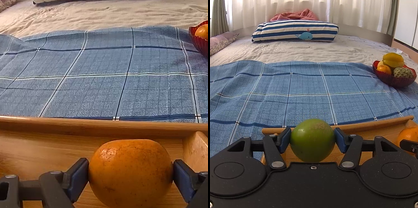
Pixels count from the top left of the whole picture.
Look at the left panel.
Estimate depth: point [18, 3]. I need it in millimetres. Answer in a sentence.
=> The z-distance from the camera to point [18, 3] is 1320 mm.
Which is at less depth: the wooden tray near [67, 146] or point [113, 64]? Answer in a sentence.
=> Depth-wise, of the wooden tray near [67, 146] and point [113, 64], the nearer is the wooden tray near [67, 146].
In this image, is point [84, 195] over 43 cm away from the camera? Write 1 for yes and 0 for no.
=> 0
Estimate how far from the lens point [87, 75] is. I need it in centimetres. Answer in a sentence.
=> Point [87, 75] is at a depth of 35.3 cm.
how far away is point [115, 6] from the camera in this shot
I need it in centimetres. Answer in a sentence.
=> The estimated depth of point [115, 6] from the camera is 73.1 cm.
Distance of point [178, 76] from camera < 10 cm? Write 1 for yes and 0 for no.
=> 0
